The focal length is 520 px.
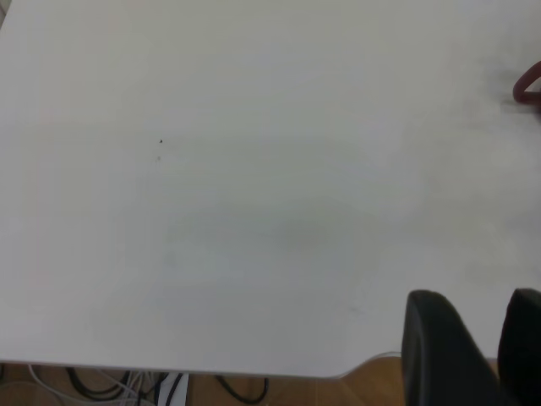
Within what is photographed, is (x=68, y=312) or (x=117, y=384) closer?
(x=68, y=312)

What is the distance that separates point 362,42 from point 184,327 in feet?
1.25

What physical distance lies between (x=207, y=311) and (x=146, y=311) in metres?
0.06

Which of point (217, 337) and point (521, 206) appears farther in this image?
point (521, 206)

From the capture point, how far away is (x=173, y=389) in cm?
133.5

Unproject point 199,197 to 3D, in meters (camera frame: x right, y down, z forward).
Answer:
(-0.078, -0.012, 0.529)

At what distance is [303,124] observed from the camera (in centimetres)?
56.4

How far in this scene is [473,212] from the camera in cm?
51.2

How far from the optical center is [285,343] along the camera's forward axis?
46.2 centimetres

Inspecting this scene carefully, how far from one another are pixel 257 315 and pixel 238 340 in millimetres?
27

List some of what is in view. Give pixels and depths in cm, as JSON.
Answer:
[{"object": "floor", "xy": [300, 392], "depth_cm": 132.0}]

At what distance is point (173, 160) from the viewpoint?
549 millimetres

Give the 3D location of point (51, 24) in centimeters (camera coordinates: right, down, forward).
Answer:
(-27.4, -22.7, 64.0)

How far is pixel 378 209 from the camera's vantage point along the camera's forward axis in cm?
51.7

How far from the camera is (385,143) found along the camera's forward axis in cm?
55.1

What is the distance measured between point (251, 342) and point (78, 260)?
0.613 feet

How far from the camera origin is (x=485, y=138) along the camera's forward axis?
1.802 ft

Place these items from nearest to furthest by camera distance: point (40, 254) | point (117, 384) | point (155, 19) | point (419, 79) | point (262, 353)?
point (262, 353) → point (40, 254) → point (419, 79) → point (155, 19) → point (117, 384)
